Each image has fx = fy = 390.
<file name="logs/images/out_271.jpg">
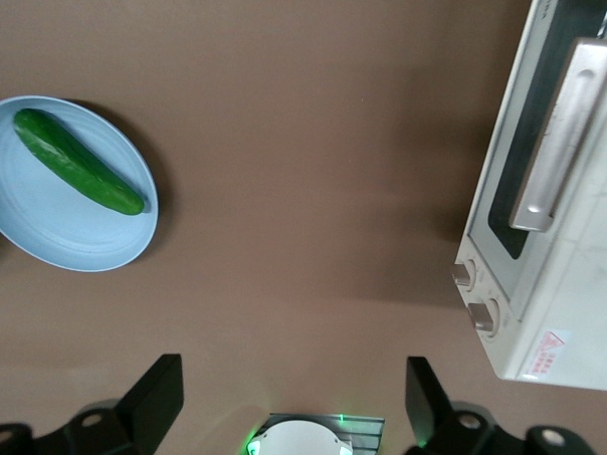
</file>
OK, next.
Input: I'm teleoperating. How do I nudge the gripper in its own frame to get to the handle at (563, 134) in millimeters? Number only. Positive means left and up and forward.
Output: [-170, 100, 121]
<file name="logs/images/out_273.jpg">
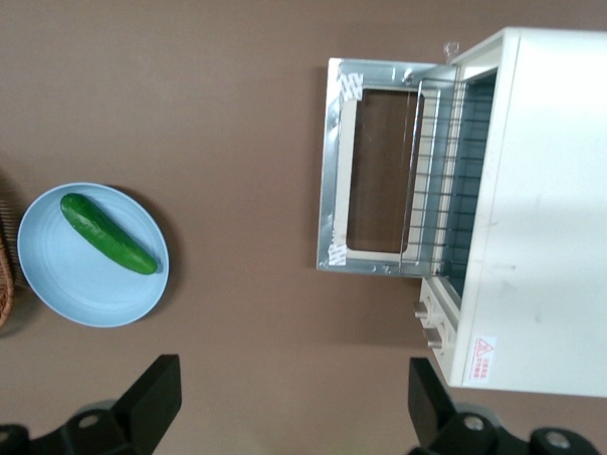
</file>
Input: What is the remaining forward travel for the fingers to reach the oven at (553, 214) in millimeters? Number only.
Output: 215
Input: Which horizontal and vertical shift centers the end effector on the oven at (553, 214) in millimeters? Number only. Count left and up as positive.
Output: [-223, 36]
